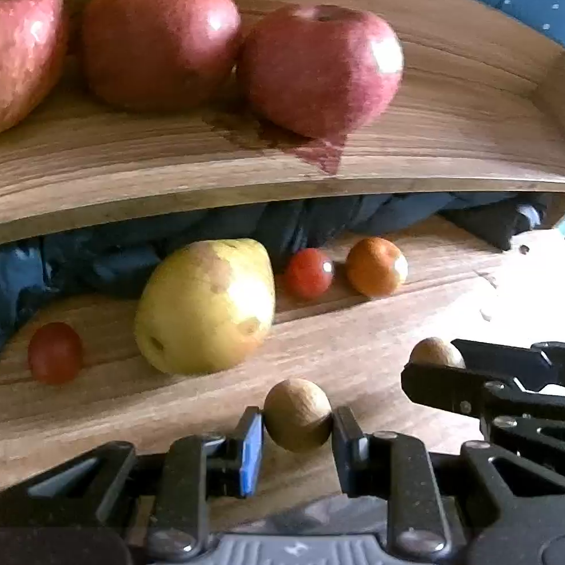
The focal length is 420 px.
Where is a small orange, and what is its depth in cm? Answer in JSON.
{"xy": [375, 266], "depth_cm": 21.2}
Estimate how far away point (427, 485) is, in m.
0.076
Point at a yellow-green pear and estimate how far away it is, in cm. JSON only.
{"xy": [208, 306], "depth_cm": 14.5}
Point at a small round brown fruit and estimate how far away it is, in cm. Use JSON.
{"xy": [298, 415], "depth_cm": 14.2}
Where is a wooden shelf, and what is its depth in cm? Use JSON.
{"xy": [465, 136], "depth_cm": 22.7}
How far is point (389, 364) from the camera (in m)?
0.213
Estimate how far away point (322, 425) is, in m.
0.142
